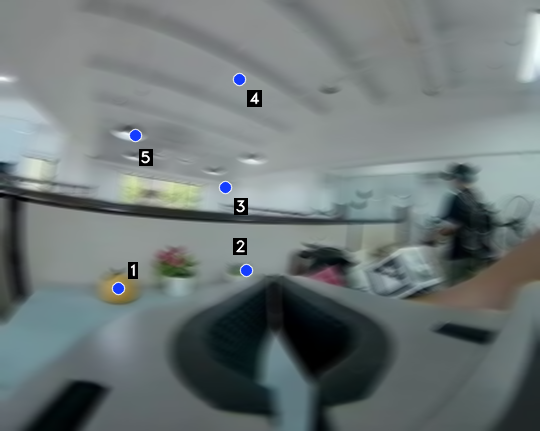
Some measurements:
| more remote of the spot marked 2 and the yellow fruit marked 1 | spot marked 2 |
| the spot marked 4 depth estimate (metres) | 3.054 |
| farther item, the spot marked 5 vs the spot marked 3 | spot marked 3 |
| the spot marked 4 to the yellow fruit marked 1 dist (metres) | 4.048 |
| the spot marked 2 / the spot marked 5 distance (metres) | 3.703 |
